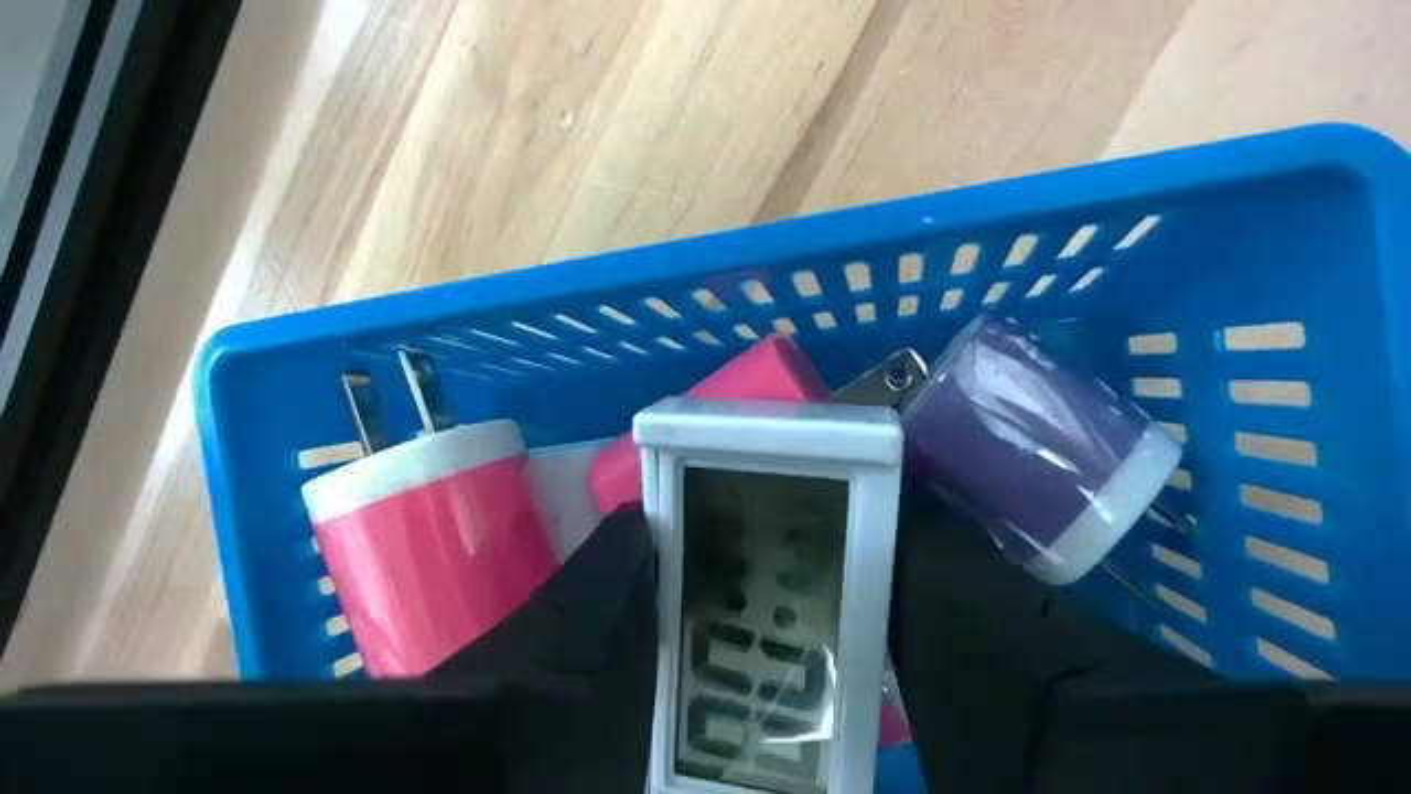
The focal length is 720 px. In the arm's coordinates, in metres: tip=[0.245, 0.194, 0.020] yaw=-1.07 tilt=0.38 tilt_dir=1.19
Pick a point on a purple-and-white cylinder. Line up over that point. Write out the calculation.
Purple-and-white cylinder: at (1032, 442)
Going straight down, the gripper lands at: (778, 528)
Error right in the picture ≈ 0.037 m
Error up in the picture ≈ 0.014 m
Picture right, in the arm's axes = (cos(yaw), sin(yaw)) = (cos(-1.07), sin(-1.07)) = (0.480, -0.877)
Picture up, in the arm's axes = (-sin(yaw), cos(yaw)) = (0.877, 0.480)
Move = error right × picture right + error up × picture up = 0.037 × (0.480, -0.877) + 0.014 × (0.877, 0.480) = (0.030, -0.026) m
Target = tip + move = (0.245, 0.194) + (0.030, -0.026) = (0.275, 0.168) m
Distance to move = √(0.030² + (-0.026)²) = 0.040 m
Already lined up (within 0.02 m)? 0.040 ≥ 0.02, so no
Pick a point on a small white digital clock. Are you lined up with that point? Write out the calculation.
Small white digital clock: at (770, 594)
Going straight down, the gripper lands at: (778, 528)
Error right in the picture ≈ 0.001 m
Error up in the picture ≈ -0.004 m
Picture right, in the arm's axes = (cos(yaw), sin(yaw)) = (cos(-1.07), sin(-1.07)) = (0.480, -0.877)
Picture up, in the arm's axes = (-sin(yaw), cos(yaw)) = (0.877, 0.480)
Move = error right × picture right + error up × picture up = 0.001 × (0.480, -0.877) + (-0.004) × (0.877, 0.480) = (-0.003, -0.003) m
Target = tip + move = (0.245, 0.194) + (-0.003, -0.003) = (0.242, 0.191) m
Distance to move = √((-0.003)² + (-0.003)²) = 0.004 m
Lined up (within 0.02 m)? 0.004 < 0.02, so yes
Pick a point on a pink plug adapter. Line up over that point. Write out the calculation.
Pink plug adapter: at (424, 530)
Going straight down, the gripper lands at: (778, 528)
Error right in the picture ≈ -0.048 m
Error up in the picture ≈ 0.002 m
Picture right, in the arm's axes = (cos(yaw), sin(yaw)) = (cos(-1.07), sin(-1.07)) = (0.480, -0.877)
Picture up, in the arm's axes = (-sin(yaw), cos(yaw)) = (0.877, 0.480)
Move = error right × picture right + error up × picture up = -0.048 × (0.480, -0.877) + 0.002 × (0.877, 0.480) = (-0.021, 0.043) m
Target = tip + move = (0.245, 0.194) + (-0.021, 0.043) = (0.224, 0.237) m
Distance to move = √((-0.021)² + 0.043²) = 0.048 m
Already lined up (within 0.02 m)? 0.048 ≥ 0.02, so no
